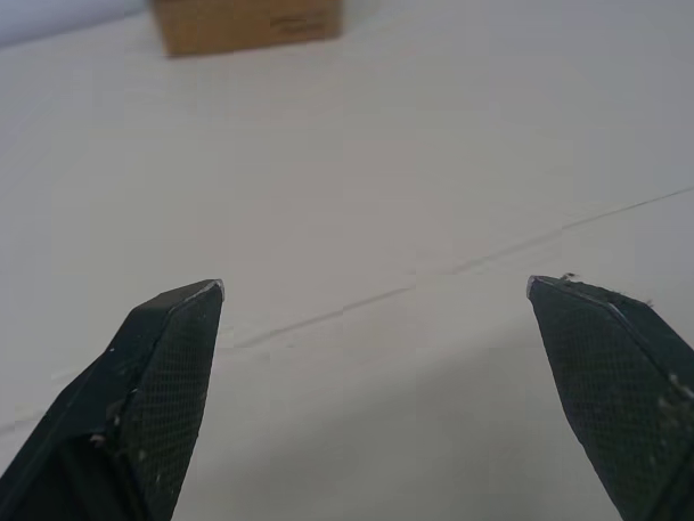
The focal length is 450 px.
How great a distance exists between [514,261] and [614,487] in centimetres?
12.2

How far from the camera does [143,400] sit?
2.43 inches

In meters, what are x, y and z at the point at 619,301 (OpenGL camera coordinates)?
(0.046, -0.007, -0.075)

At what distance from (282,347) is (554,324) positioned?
0.326ft

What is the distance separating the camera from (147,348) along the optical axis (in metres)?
0.07

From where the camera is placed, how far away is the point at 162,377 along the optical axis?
67mm

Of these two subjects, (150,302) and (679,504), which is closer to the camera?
(679,504)

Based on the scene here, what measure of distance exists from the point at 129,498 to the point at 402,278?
140 mm

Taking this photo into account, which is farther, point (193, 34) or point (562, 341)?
point (193, 34)

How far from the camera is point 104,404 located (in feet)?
0.19

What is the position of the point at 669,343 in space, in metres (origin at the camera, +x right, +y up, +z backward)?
(0.047, -0.012, -0.065)

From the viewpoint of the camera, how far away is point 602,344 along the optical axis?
0.243 ft

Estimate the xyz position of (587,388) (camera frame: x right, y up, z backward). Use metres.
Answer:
(0.042, -0.023, -0.079)

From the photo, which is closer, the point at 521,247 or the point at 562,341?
the point at 562,341

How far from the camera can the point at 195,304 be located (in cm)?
8.4

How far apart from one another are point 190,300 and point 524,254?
5.82 inches

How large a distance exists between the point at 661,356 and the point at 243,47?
1.250ft

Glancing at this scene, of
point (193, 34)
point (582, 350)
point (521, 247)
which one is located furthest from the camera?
point (193, 34)

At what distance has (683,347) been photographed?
6.5cm

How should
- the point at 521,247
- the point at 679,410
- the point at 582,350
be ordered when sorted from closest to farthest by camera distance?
1. the point at 679,410
2. the point at 582,350
3. the point at 521,247

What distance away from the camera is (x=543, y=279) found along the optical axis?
9.6 centimetres

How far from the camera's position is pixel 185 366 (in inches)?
2.99
